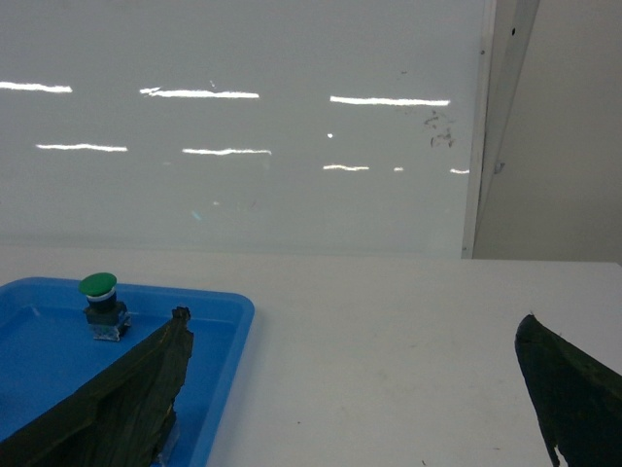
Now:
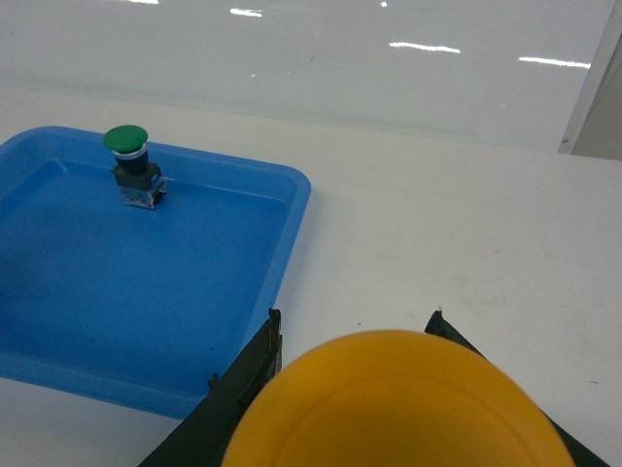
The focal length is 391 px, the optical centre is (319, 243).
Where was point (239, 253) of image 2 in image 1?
[194, 372]
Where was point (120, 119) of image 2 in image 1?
[94, 264]
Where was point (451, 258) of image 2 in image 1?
[375, 356]
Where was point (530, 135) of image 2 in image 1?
[436, 247]
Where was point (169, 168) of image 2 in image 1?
[134, 304]
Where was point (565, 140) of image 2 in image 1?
[464, 248]
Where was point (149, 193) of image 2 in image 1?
[115, 327]
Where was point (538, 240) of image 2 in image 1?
[447, 333]
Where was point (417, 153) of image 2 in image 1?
[346, 270]
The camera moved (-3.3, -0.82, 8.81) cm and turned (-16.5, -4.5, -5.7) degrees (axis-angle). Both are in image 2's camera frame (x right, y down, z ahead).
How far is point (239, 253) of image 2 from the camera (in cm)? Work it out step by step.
In image 1: (194, 372)
Lens distortion: small
Corrected for the turn = (194, 372) rotated by (16.5, 4.5, 5.7) degrees = (226, 243)
Shift in x = 226 - 239 = -13 px
Pixels from centre = 226 - 319 = -93 px
Depth = (focal length × move right - pixels from centre × move ahead) / shift = (391 × (-3.3) - (-93) × 8.81) / (-13) = (-1290.3 - (-819.33)) / (-13) = -470.97 / (-13) = 36.2 cm
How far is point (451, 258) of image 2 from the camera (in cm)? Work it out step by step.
In image 1: (375, 356)
Lens distortion: small
Corrected for the turn = (375, 356) rotated by (16.5, 4.5, 5.7) degrees = (398, 248)
Shift in x = 398 - 451 = -53 px
Pixels from centre = 398 - 319 = 79 px
Depth = (focal length × move right - pixels from centre × move ahead) / shift = (391 × (-3.3) - 79 × 8.81) / (-53) = (-1290.3 - 695.99) / (-53) = -1986.29 / (-53) = 37.5 cm
